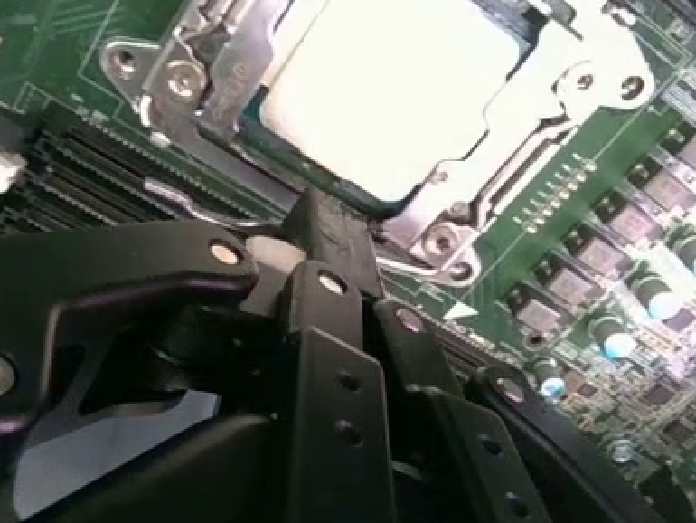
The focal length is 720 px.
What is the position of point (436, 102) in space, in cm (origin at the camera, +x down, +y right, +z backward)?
(-3.4, 1.8, -15.4)

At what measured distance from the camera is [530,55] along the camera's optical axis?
152 mm

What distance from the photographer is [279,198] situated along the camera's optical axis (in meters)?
0.170

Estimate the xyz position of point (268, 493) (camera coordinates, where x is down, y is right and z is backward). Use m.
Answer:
(0.024, -0.008, -0.074)

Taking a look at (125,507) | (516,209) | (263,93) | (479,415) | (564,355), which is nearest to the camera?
(125,507)

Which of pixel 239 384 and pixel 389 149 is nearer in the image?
pixel 239 384

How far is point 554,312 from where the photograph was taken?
0.186m

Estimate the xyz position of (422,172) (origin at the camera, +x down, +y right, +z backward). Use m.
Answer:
(-0.020, 0.016, -0.163)

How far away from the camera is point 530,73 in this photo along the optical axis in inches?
6.06

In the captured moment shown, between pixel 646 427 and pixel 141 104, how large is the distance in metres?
0.172

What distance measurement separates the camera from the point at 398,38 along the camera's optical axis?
0.145m

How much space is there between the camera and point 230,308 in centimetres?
10.8

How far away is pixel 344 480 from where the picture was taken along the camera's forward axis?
0.075 m

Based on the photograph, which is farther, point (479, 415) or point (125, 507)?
point (479, 415)

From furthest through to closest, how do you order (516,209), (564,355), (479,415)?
(564,355) > (516,209) > (479,415)

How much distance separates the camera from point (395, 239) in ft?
0.566

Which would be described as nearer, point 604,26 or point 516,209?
point 604,26

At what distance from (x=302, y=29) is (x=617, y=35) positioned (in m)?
0.067

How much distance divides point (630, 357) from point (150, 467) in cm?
16.5

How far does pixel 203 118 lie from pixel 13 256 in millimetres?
74

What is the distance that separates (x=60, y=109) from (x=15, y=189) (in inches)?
0.80

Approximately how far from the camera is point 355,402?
0.291 feet

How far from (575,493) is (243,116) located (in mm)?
98
